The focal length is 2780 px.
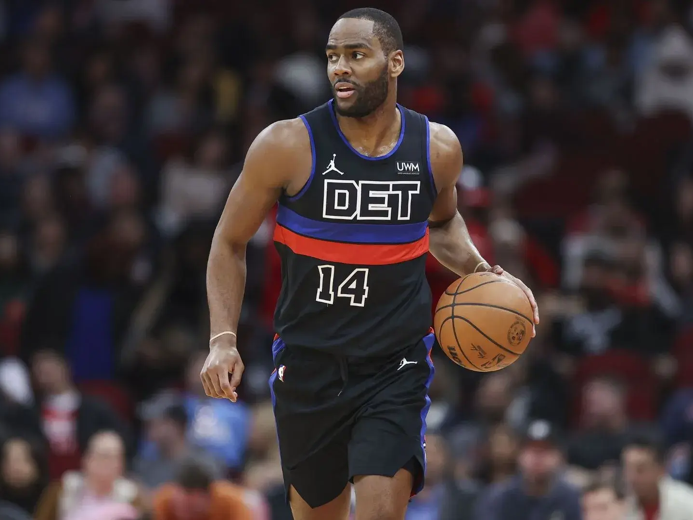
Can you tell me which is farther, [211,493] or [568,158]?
[568,158]

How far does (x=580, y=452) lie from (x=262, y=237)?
4.53 meters

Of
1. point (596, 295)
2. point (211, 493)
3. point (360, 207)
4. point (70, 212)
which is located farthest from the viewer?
point (70, 212)

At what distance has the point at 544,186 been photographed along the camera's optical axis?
25.4 meters

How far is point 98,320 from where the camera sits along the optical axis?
22.6m

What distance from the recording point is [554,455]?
17500 millimetres

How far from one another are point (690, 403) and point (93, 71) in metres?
9.87

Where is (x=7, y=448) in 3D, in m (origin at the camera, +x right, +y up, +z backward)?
(-2.26, -1.25, -18.53)

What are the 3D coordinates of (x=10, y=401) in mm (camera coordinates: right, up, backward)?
(-2445, -1032, -20282)

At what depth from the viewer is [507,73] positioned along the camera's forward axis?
28.6 meters

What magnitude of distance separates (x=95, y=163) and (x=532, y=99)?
171 inches

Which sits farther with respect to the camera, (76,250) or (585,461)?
(76,250)

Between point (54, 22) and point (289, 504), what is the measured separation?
756 inches

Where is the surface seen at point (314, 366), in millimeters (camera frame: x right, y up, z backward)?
(-115, -375, -9852)

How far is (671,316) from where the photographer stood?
21.8 metres

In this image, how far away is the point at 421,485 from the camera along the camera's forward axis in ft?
32.4

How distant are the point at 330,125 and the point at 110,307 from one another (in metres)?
12.9

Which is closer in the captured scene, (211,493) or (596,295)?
(211,493)

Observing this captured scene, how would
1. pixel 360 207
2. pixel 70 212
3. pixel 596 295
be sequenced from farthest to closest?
pixel 70 212 > pixel 596 295 > pixel 360 207

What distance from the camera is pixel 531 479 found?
689 inches

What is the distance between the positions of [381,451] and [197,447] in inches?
422

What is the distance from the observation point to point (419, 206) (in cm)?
992

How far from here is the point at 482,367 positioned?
10.1 meters
